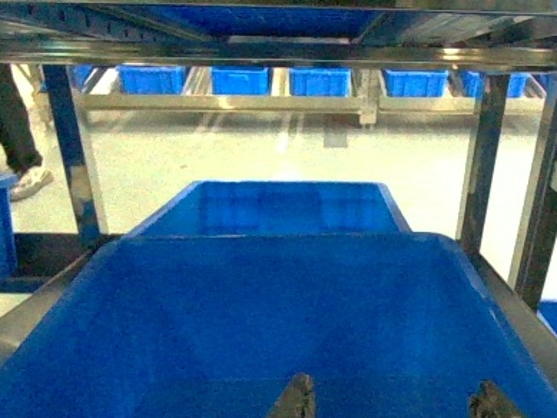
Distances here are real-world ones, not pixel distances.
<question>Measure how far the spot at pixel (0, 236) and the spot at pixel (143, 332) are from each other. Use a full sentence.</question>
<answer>distance from the spot at pixel (0, 236) to the spot at pixel (143, 332) is roughly 582 millimetres</answer>
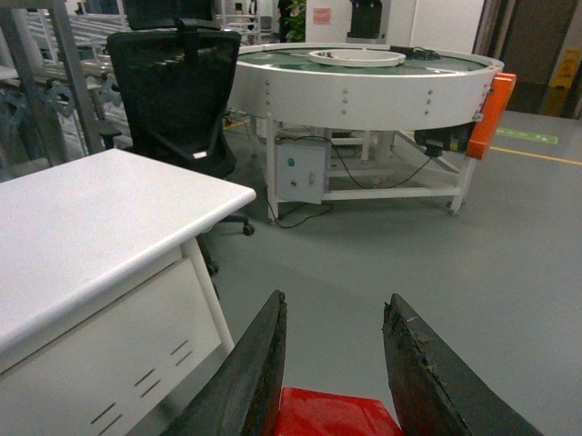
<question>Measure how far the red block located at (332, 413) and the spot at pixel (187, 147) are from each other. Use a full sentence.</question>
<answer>distance from the red block located at (332, 413) to the spot at pixel (187, 147) is roughly 1537 millimetres</answer>
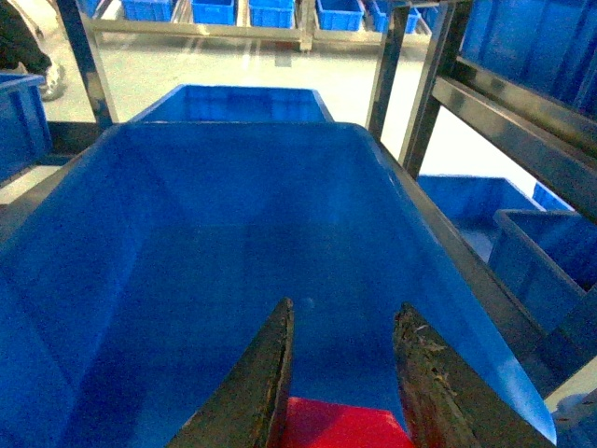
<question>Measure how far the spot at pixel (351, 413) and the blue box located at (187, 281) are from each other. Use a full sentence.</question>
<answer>distance from the spot at pixel (351, 413) to the blue box located at (187, 281) is roughly 426 millimetres</answer>
